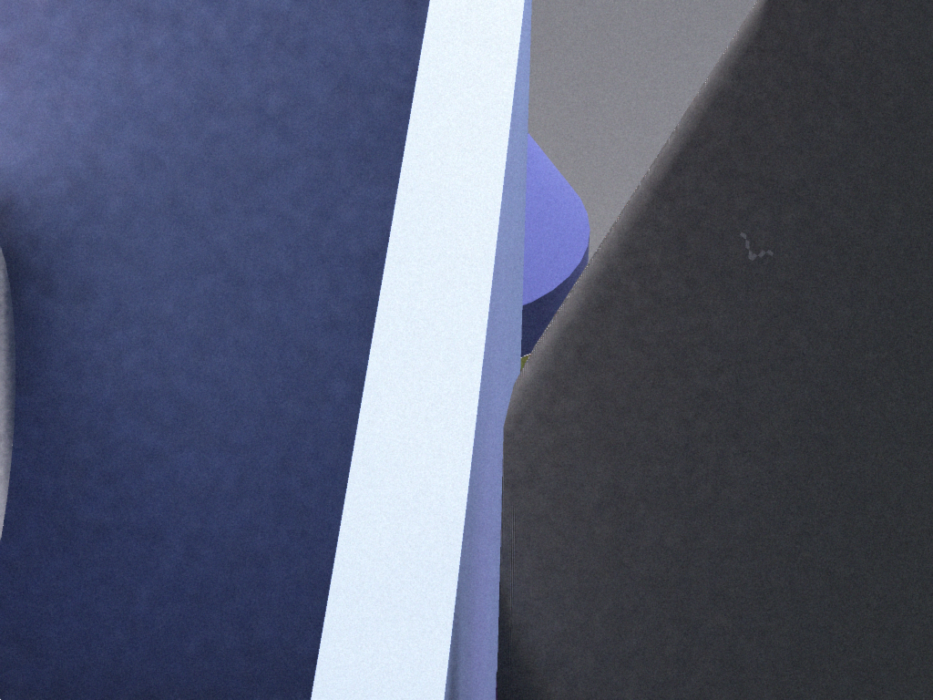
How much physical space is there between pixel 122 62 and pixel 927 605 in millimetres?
190

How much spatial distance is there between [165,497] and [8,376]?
0.045m

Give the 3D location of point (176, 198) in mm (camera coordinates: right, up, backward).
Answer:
(-45, 23, -386)

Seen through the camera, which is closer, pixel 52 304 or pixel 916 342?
pixel 916 342

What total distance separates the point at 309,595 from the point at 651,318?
0.728 ft

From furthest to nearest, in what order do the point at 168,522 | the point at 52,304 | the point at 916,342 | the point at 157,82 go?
the point at 168,522 > the point at 52,304 > the point at 157,82 > the point at 916,342

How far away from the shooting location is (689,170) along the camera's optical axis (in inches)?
8.84

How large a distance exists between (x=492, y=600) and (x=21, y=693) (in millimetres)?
139

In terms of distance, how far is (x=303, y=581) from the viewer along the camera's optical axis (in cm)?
43.7

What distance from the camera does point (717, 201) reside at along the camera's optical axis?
0.220 m

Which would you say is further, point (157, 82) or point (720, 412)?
point (157, 82)

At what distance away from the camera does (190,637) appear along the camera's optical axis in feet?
1.470

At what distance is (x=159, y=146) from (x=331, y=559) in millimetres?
88

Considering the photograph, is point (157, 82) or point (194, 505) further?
point (194, 505)

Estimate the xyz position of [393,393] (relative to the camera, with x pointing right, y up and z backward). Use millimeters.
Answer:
(-8, -5, -281)

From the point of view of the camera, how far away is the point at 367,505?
0.267 m

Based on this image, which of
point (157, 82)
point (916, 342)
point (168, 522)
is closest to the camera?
point (916, 342)

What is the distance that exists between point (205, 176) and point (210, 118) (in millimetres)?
11

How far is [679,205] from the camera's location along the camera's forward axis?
22.5cm

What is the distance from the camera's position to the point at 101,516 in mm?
431

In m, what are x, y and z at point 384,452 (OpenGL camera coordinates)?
(-0.009, -0.011, -0.273)

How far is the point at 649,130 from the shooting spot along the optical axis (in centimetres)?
222.1

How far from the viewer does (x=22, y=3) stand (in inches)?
14.42
